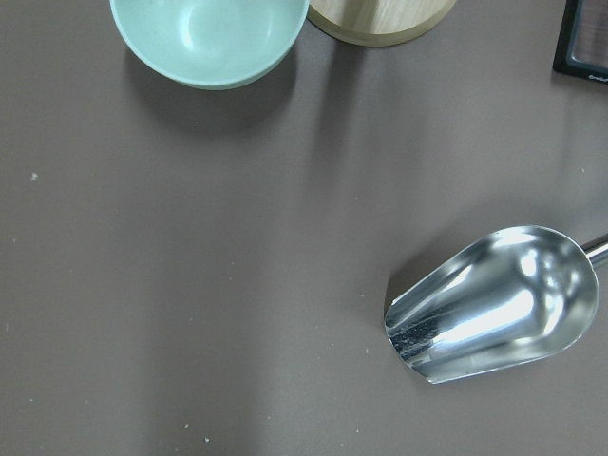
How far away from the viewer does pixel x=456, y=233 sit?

34.7 centimetres

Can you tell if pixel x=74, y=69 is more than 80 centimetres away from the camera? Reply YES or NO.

NO

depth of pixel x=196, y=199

34.6 centimetres

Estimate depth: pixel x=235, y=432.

34.4 centimetres

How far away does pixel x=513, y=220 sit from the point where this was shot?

34.8 centimetres

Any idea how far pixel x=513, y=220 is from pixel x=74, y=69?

36.7 centimetres

